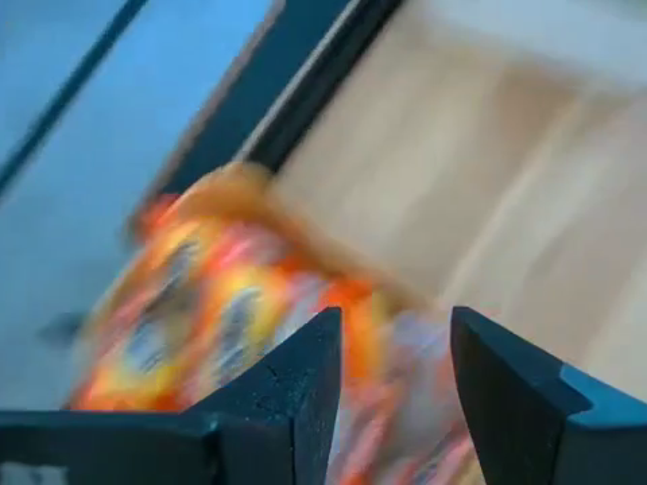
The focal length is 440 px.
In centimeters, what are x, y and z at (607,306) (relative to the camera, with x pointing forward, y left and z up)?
(25.6, -17.6, -4.0)

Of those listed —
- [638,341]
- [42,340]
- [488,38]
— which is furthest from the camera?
[42,340]

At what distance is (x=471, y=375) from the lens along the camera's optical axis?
0.289ft

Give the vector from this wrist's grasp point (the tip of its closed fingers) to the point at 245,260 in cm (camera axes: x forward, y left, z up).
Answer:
(14.6, 6.2, 1.0)

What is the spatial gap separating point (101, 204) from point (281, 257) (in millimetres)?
1296

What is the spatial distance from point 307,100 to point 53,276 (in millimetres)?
1329

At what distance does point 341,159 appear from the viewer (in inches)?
12.59

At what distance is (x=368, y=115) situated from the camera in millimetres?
322

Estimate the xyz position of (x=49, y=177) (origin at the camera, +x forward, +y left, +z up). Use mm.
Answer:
(1442, 868, 207)

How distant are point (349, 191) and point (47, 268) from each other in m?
1.371

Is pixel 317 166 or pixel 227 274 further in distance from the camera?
pixel 317 166

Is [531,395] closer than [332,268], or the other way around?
[531,395]

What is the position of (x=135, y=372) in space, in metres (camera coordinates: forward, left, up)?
(0.245, 0.103, -0.071)

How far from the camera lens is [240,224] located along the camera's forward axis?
0.265 meters

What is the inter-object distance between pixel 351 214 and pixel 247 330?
112 mm

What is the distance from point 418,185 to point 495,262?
0.074 meters

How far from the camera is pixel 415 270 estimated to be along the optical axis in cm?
29.0

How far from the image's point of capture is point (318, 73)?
335mm

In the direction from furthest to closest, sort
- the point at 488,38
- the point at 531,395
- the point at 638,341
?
the point at 488,38 > the point at 638,341 > the point at 531,395

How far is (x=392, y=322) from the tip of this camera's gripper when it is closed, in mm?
151

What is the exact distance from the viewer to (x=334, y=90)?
333mm

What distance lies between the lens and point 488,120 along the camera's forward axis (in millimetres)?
300

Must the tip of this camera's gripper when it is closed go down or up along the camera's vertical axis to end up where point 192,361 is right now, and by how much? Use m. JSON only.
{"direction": "down", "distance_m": 0.047}

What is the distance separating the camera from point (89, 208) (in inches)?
54.53

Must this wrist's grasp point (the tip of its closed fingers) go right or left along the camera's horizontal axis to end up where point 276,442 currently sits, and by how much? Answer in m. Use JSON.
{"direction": "left", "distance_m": 0.023}

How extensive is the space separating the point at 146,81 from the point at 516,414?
1.557 m

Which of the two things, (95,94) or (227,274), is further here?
(95,94)
